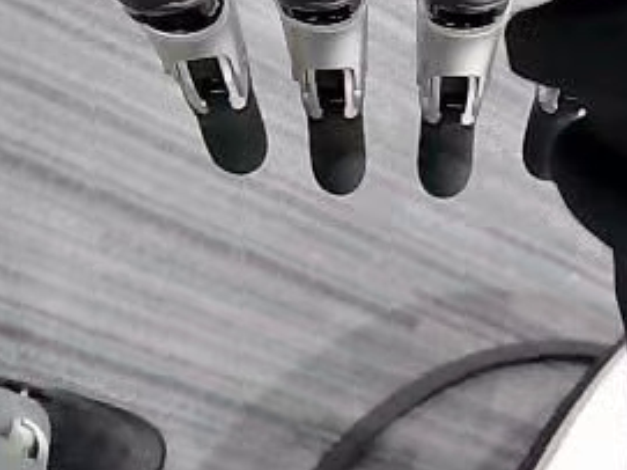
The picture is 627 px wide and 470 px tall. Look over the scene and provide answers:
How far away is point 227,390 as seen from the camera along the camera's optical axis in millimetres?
617

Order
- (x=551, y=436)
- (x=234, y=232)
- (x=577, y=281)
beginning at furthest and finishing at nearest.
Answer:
1. (x=577, y=281)
2. (x=234, y=232)
3. (x=551, y=436)

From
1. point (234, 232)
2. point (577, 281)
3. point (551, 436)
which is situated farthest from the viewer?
point (577, 281)

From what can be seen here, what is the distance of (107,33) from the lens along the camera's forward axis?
701mm

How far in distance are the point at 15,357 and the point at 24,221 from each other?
0.114m

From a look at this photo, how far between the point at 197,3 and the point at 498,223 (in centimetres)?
65.6

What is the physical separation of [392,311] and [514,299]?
0.144 m

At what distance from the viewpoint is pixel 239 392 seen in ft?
2.030

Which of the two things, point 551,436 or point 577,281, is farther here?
point 577,281

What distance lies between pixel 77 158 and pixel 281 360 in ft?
0.797

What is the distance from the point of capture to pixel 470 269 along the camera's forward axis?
0.723m

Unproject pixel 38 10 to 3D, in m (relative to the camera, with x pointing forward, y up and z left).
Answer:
(0.693, 0.188, 0.234)

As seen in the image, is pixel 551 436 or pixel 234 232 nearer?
pixel 551 436

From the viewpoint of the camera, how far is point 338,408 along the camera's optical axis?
0.636m

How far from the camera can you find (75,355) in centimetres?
59.7

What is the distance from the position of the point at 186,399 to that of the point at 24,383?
12.3 centimetres

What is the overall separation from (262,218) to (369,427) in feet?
0.721

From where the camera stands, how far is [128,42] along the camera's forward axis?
70.4 centimetres

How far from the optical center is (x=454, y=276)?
0.715 m

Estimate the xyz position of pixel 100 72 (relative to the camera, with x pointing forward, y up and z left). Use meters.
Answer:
(0.687, 0.137, 0.184)

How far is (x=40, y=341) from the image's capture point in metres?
0.595

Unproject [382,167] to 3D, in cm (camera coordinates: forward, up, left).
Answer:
(73.4, 6.7, -7.2)
